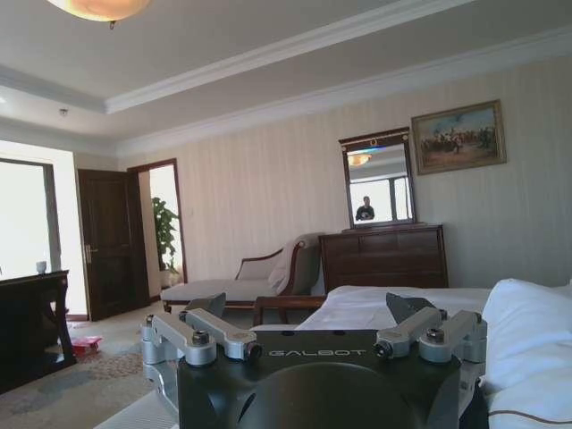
- How far away does the point at column 182, row 77 sit from the point where this was shot? A rough figure will do.
- Roughly 345 cm
- Tell me how far into the scene the point at column 35, row 322 sits, measured from the camera. A rough figure will do.
- Roughly 297 cm
- How far does the point at column 313, row 176 lie from the point of view of this shot? A rough figure will do.
- Roughly 401 cm
- Figure out whether the point at column 212, row 29 or the point at column 389, row 281 is nearer the camera.
- The point at column 212, row 29
